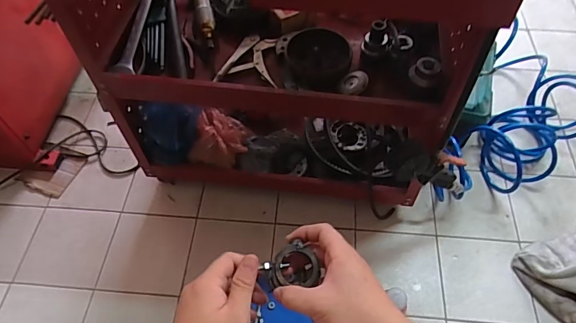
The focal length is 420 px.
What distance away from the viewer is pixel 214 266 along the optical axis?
428mm

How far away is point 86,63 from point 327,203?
0.650 metres

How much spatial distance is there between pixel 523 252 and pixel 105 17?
1074 millimetres

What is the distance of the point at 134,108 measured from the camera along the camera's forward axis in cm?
99.8

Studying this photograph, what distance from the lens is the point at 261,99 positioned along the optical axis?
1193 millimetres

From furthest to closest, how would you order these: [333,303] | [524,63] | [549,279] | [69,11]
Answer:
[524,63] > [549,279] > [69,11] > [333,303]

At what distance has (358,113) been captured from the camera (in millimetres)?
1138

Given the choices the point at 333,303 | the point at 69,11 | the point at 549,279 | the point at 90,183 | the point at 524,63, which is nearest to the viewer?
the point at 333,303

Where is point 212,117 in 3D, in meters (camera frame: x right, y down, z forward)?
(-0.194, -0.113, 1.083)

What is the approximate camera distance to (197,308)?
39.1 cm

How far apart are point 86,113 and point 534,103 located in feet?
4.485

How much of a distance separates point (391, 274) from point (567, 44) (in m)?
1.147

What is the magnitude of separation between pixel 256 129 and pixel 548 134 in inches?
30.51

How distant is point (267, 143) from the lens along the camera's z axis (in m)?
1.091

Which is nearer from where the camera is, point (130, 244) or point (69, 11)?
point (69, 11)

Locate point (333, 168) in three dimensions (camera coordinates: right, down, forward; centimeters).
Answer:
(11.3, 1.7, 105.8)

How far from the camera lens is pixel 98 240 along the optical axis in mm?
1060

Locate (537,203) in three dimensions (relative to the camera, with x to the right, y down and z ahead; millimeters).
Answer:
(658, 110, 1111)

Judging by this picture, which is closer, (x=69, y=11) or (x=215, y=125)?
(x=69, y=11)

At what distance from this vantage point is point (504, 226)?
108.1cm

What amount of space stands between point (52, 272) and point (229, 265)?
786mm

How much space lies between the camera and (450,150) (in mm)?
1030

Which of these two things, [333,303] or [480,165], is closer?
[333,303]
